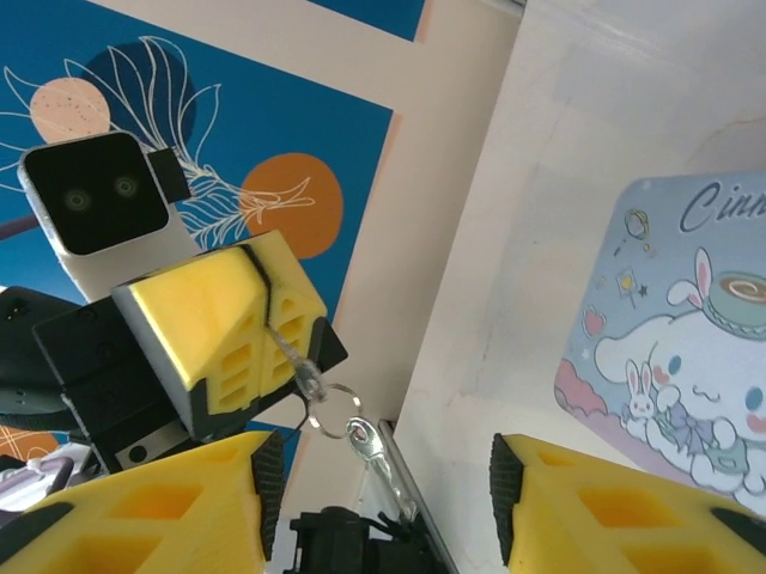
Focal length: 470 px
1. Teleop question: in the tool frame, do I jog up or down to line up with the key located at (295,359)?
It's down in the gripper's frame.
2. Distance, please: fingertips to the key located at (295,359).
Distance is 2.8 in.
